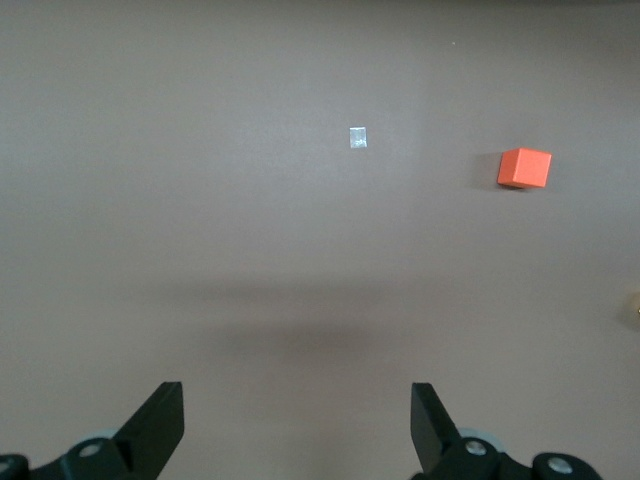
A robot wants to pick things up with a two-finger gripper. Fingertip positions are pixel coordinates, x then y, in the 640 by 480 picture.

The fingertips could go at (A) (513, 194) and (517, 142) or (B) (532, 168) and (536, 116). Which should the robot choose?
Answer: A

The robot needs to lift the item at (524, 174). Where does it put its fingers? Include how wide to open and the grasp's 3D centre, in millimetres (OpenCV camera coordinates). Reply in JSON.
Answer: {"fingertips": [[513, 194], [528, 146]], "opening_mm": 74, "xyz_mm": [296, -110, 577]}

